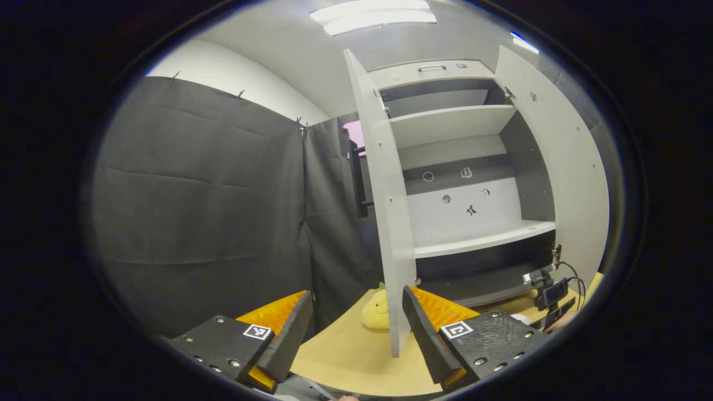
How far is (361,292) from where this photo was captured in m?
0.863

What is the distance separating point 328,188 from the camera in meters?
1.019

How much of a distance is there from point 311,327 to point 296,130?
1621 mm

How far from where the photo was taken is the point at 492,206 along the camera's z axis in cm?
57.8

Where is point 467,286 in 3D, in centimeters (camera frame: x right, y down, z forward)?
(39.5, 34.1, 47.5)

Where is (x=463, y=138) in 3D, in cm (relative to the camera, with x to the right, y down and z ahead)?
(48.2, -32.1, 64.9)

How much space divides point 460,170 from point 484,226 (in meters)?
0.291

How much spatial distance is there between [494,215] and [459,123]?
1.443 ft

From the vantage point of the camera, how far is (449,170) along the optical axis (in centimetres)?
67.8

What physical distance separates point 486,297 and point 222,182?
1243mm

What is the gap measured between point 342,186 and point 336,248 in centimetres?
39.1

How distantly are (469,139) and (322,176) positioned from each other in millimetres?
833

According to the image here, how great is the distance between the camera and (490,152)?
58.5cm

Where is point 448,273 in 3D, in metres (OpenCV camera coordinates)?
(0.386, 0.341, 0.618)

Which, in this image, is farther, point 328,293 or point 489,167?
point 328,293

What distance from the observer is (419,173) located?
2.424ft

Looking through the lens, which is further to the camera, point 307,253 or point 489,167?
point 307,253

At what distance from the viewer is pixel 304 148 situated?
1126mm

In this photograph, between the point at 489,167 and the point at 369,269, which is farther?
the point at 369,269

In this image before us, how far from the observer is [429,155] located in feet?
2.368

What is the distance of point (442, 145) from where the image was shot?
695 millimetres
